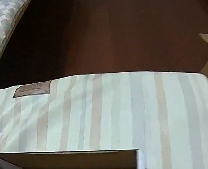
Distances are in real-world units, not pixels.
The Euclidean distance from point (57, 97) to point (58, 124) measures five centimetres.
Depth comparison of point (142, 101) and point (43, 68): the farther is point (43, 68).
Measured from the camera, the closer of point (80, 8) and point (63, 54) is point (63, 54).
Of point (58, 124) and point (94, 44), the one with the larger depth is point (94, 44).
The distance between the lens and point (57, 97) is thirty-one centimetres.
